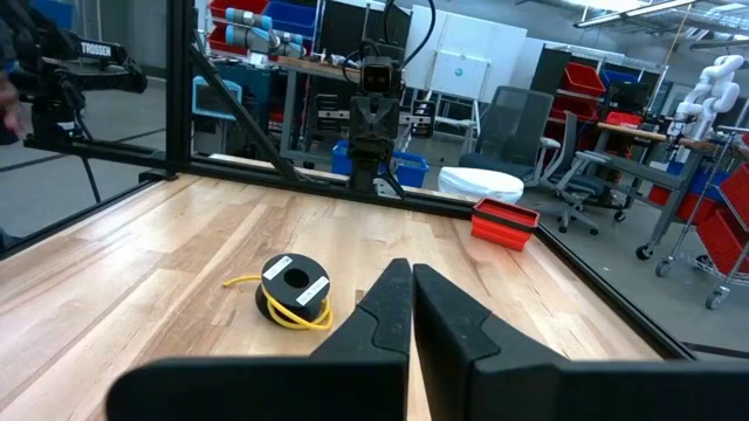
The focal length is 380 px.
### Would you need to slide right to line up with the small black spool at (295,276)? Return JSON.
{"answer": false}

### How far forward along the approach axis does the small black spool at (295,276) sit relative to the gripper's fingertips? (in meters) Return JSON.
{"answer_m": 0.243}

